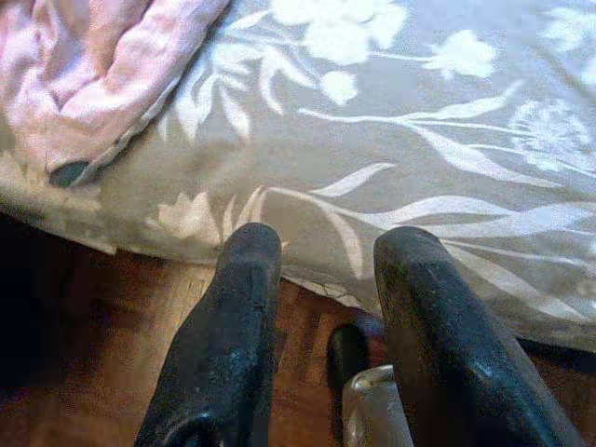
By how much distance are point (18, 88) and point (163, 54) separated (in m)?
0.099

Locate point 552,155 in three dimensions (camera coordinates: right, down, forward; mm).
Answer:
(166, -44, 244)

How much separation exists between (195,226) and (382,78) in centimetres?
16.9

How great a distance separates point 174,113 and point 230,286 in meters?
0.223

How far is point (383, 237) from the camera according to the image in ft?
0.332

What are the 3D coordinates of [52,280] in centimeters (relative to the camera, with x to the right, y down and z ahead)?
(-48.8, 11.4, 73.3)

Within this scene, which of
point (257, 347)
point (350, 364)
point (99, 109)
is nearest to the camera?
point (257, 347)

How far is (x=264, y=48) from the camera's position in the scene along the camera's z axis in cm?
26.5

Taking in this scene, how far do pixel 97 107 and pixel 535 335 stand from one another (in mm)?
359

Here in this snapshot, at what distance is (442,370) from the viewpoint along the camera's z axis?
6.1 centimetres

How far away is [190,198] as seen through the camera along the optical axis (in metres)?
0.268

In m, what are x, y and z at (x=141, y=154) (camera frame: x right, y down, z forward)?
(-0.112, -0.048, 0.263)

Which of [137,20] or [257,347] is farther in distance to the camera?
[137,20]

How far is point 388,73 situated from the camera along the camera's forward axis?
259mm

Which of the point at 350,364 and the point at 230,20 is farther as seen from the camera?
the point at 350,364

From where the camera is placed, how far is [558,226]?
240mm

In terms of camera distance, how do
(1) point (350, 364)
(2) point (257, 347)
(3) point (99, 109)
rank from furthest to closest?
(1) point (350, 364) → (3) point (99, 109) → (2) point (257, 347)

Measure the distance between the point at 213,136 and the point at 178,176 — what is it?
1.50 inches

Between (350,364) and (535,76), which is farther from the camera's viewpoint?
(350,364)

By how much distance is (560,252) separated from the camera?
0.787ft

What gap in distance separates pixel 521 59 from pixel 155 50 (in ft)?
0.815

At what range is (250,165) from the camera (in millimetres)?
258

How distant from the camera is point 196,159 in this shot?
26.2cm
